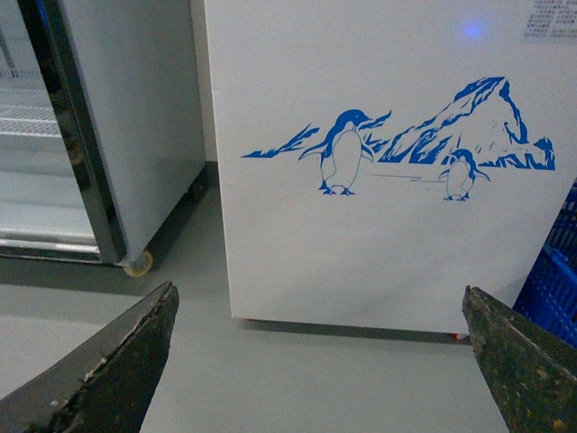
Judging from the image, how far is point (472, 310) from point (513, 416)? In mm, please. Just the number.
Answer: 25
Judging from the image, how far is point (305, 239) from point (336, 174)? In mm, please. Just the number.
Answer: 117
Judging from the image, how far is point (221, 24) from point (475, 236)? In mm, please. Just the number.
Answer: 461
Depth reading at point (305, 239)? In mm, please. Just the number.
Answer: 566
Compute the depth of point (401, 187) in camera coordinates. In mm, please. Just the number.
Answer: 512
